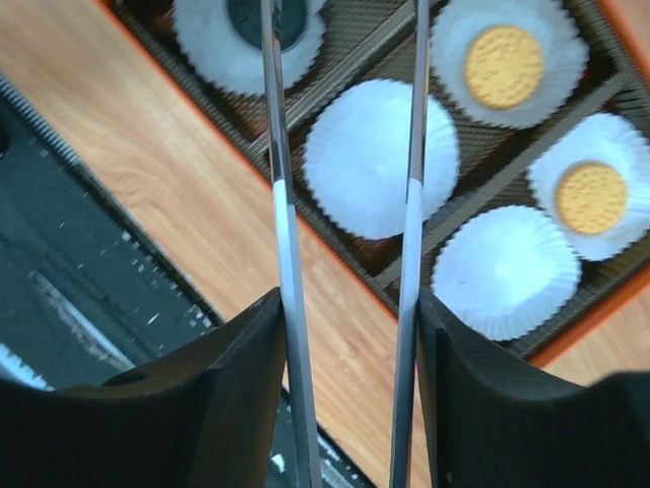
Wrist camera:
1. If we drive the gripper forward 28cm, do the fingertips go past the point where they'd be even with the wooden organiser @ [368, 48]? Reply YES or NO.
YES.
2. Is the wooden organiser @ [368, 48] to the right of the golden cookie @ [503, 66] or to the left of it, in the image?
Left.
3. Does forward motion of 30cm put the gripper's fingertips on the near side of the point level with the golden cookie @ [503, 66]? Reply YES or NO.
NO.
